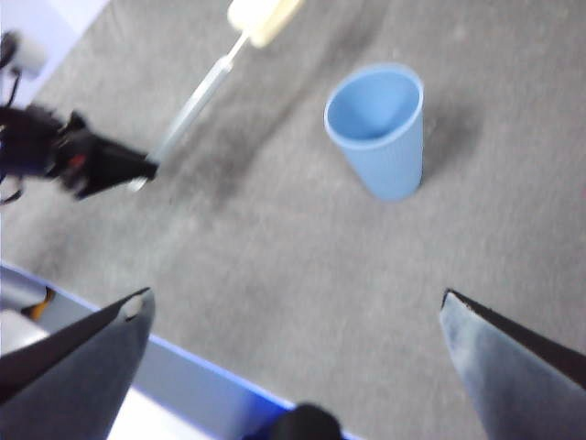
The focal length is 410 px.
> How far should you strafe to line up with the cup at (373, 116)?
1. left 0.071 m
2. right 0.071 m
2.
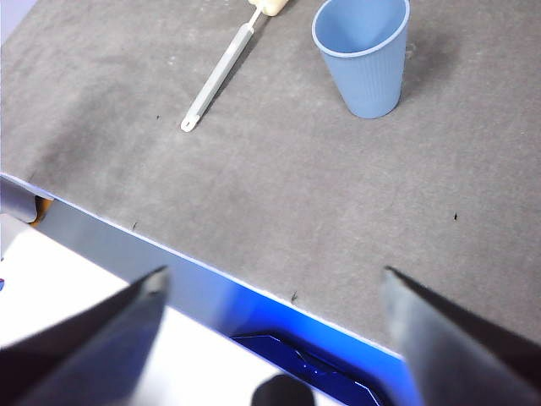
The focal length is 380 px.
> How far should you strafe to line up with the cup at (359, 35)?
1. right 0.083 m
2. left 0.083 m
1.
